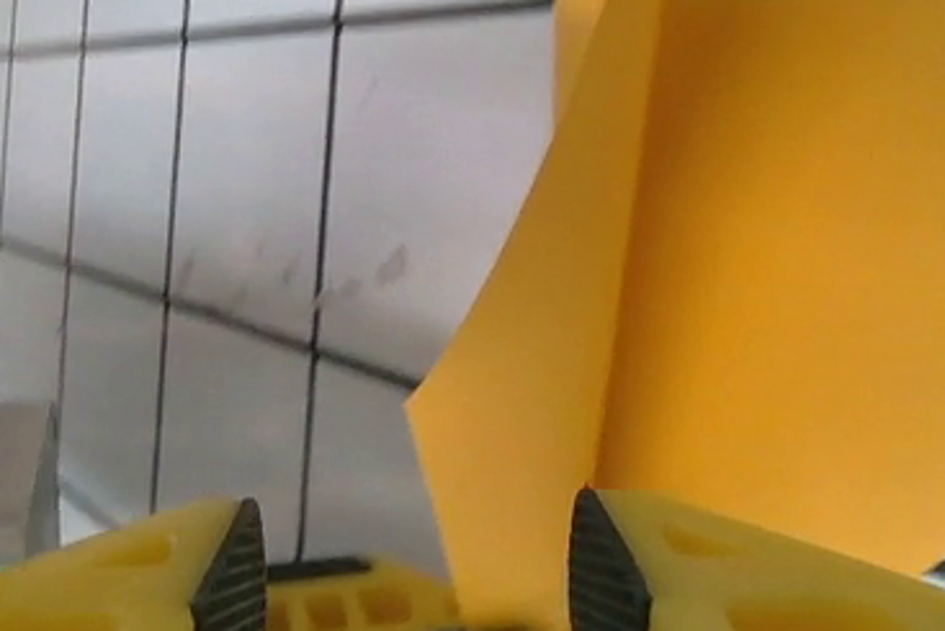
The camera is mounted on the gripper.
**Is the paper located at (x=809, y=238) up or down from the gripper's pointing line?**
down

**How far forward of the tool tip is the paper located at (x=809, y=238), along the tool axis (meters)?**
about 0.096 m

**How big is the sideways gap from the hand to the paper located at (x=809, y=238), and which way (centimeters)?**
right: 7.5 cm

